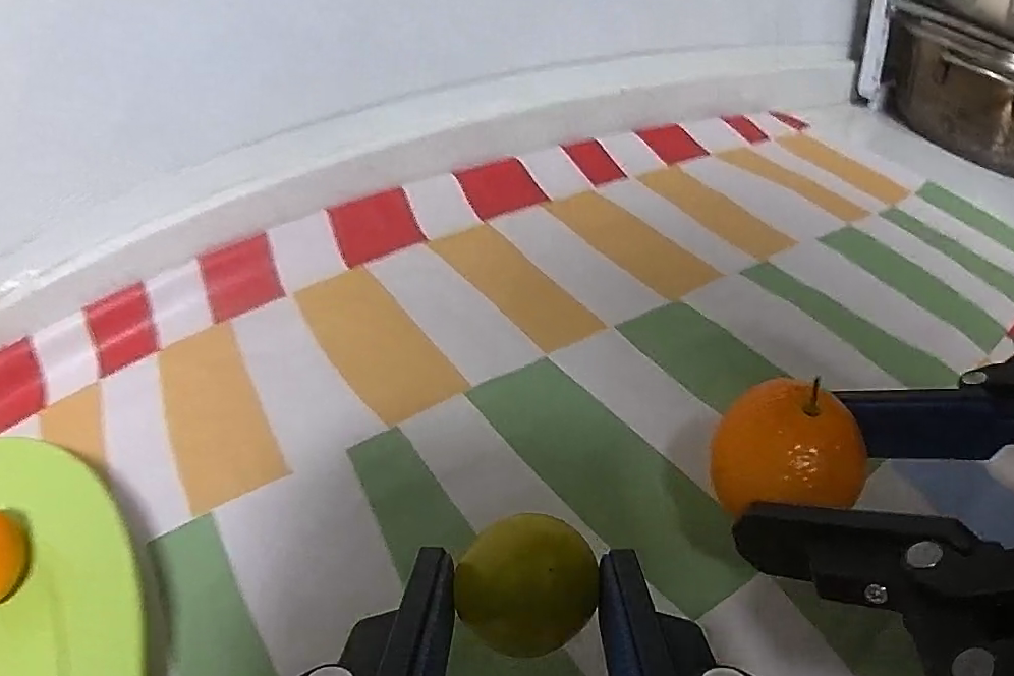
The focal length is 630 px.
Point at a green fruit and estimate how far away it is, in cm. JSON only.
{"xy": [529, 577], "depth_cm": 11.4}
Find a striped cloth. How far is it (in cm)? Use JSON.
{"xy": [382, 375], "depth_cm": 23.8}
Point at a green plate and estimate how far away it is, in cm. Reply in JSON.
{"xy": [43, 669], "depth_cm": 13.9}
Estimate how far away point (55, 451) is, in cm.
18.3
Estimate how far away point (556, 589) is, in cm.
11.4
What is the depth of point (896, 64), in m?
0.466
